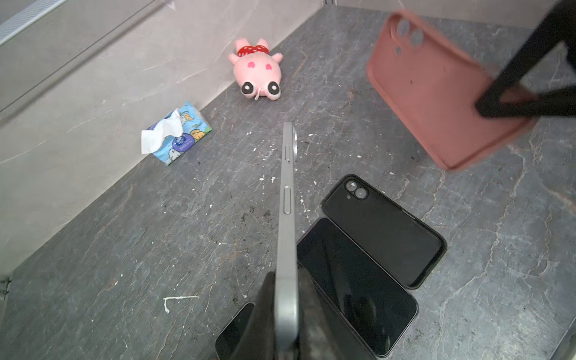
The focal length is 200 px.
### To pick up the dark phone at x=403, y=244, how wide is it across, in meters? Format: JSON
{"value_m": 0.08}

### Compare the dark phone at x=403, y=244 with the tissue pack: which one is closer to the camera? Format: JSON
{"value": "dark phone"}

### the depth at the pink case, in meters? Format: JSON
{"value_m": 0.19}

